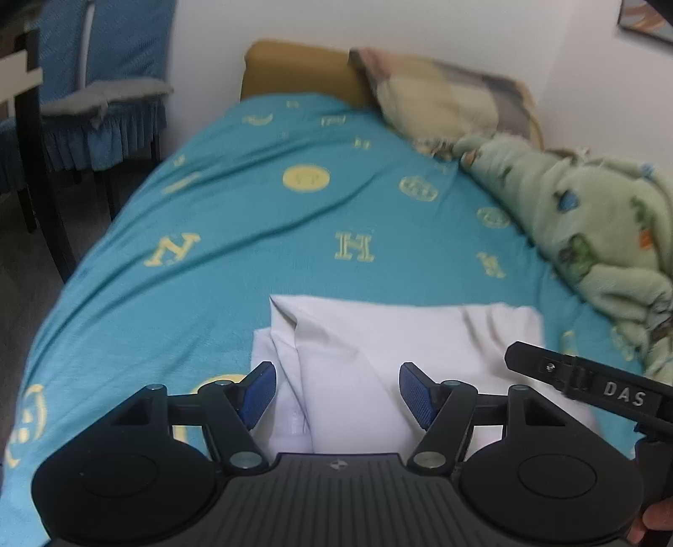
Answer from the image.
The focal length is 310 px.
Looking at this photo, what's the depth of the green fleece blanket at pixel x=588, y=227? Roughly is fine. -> 39 centimeters.
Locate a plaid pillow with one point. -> x=446, y=100
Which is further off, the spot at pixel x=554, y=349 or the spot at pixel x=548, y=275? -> The spot at pixel x=548, y=275.
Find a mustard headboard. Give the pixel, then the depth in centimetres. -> x=298, y=71, 77 centimeters
